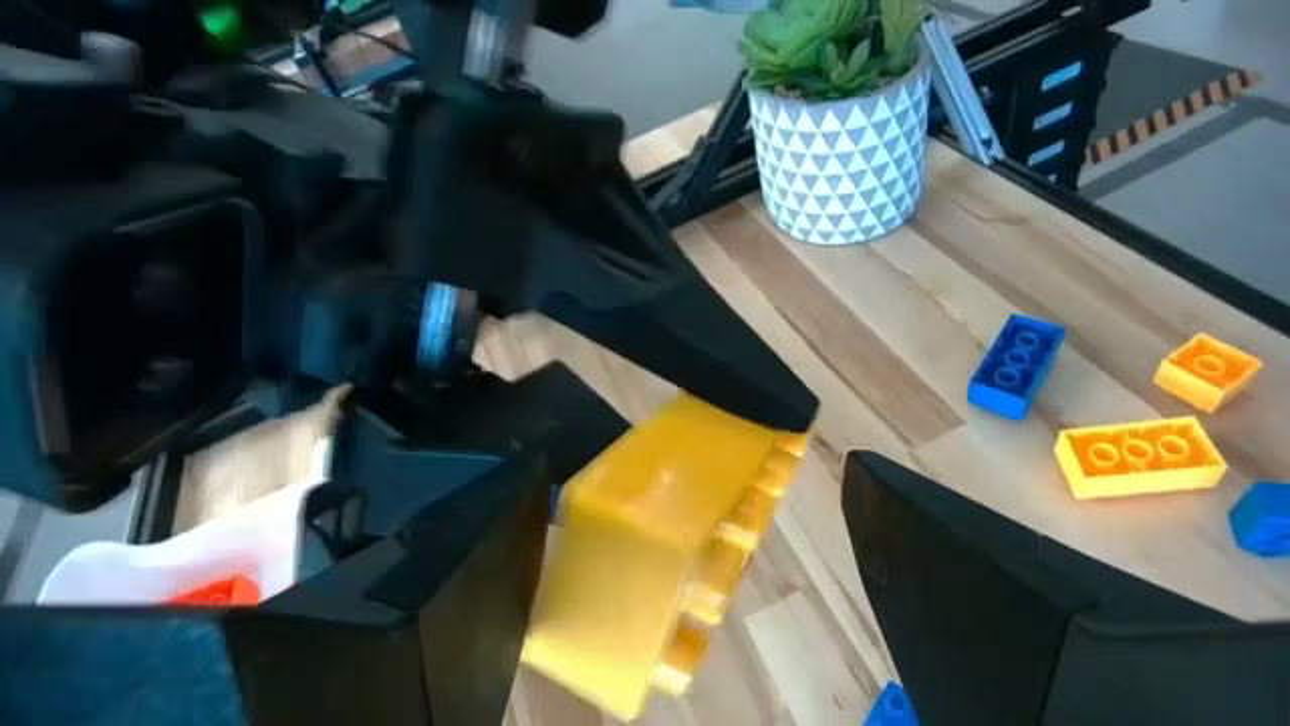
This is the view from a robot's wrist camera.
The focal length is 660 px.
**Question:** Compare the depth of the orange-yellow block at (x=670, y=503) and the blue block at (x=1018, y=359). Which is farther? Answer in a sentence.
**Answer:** Comparing the blue block at (x=1018, y=359) and the orange-yellow block at (x=670, y=503), the more distant object is the blue block.

